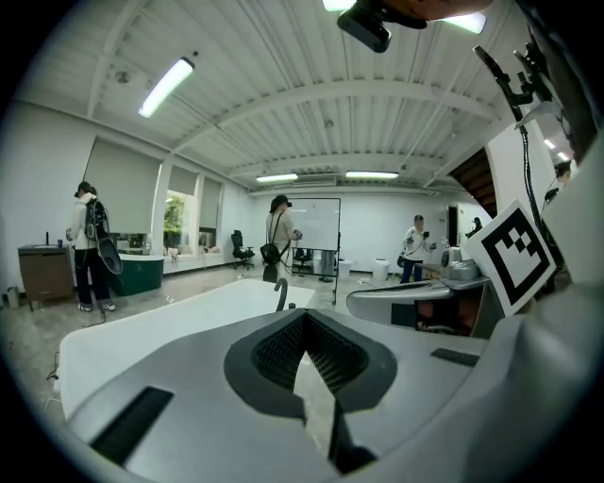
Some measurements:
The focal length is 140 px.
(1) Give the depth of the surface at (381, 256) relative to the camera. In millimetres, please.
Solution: 3898 millimetres
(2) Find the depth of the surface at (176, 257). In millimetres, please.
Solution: 2545 millimetres
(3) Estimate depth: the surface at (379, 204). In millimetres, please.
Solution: 3907 millimetres
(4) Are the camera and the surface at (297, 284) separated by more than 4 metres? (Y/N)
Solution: N
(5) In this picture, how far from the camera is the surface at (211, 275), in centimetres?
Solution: 295.3 centimetres
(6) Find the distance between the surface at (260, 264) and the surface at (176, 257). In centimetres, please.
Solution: 242.0 centimetres
